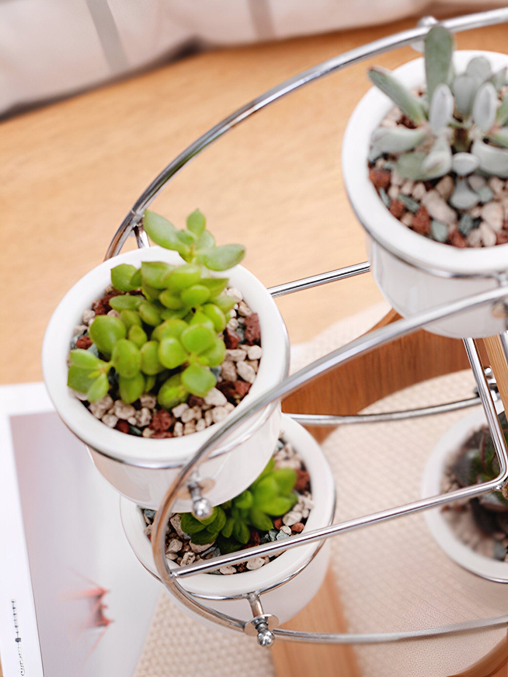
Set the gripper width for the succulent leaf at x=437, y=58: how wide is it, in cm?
0.7 centimetres
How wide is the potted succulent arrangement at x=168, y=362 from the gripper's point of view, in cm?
7.5 centimetres
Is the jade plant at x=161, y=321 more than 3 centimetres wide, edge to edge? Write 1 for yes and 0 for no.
1
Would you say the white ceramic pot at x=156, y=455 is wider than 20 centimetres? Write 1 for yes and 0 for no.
0
